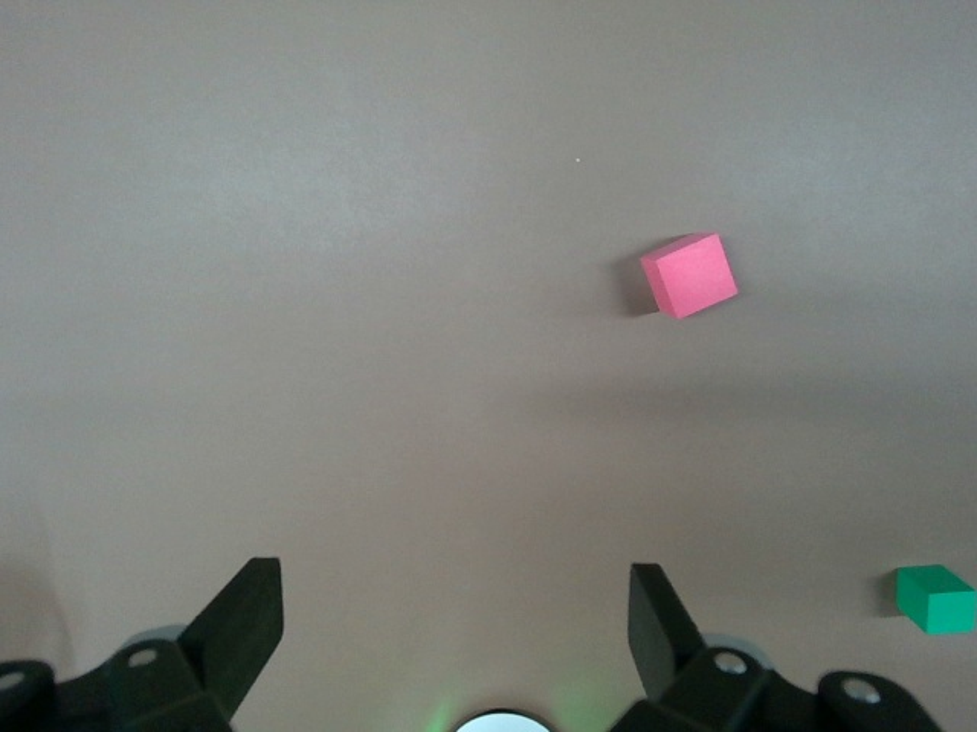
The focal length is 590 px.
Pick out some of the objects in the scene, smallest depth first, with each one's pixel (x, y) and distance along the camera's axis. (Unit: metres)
- pink cube: [692, 273]; 0.533 m
- green cube: [933, 597]; 0.613 m

